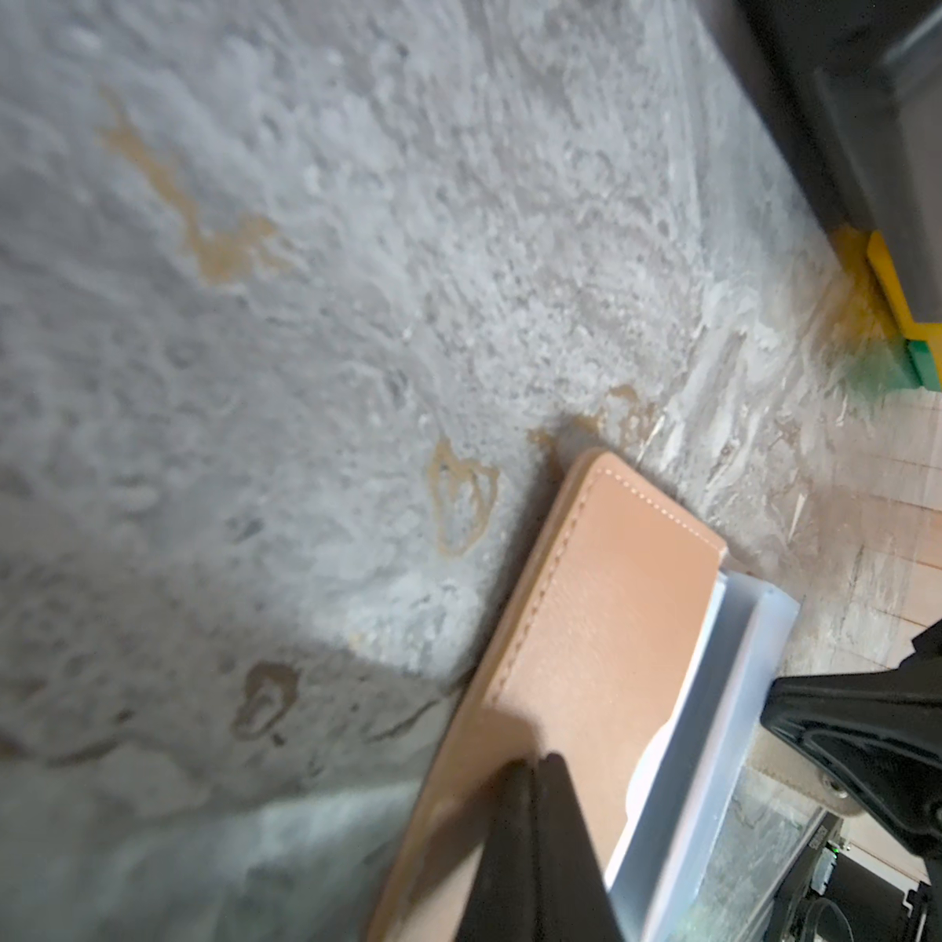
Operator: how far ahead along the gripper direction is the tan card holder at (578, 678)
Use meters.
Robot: 0.011 m
